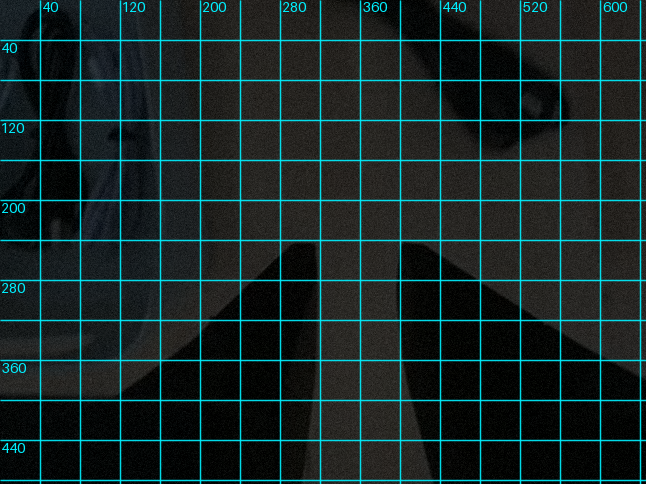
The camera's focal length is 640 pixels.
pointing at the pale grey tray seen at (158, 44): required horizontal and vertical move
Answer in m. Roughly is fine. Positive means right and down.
[-0.07, -0.01]
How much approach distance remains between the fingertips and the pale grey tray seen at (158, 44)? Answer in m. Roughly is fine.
0.18
